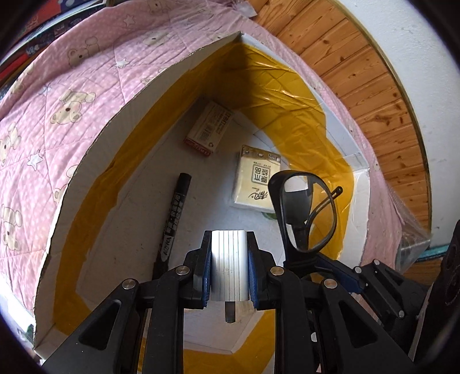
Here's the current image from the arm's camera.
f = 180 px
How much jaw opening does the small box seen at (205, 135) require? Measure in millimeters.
Close to 37 mm.
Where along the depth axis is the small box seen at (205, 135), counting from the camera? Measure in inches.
The small box seen at (205, 135) sits about 7.8 in away.
